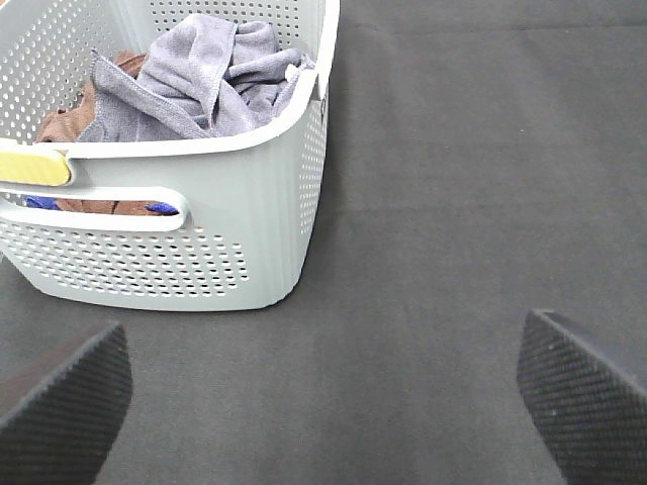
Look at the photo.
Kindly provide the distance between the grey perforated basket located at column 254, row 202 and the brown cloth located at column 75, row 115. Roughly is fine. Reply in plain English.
Measured in 3D, the distance from the grey perforated basket located at column 254, row 202 to the brown cloth located at column 75, row 115 is 27 cm.
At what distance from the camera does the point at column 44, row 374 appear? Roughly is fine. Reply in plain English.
The scene depth at the point at column 44, row 374 is 9 cm.
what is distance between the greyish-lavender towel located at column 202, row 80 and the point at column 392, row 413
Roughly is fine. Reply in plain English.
As the crow flies, the greyish-lavender towel located at column 202, row 80 to the point at column 392, row 413 is 33 cm.
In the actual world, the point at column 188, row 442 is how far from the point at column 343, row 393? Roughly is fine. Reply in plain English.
Measured point to point, the point at column 188, row 442 and the point at column 343, row 393 are 11 cm apart.
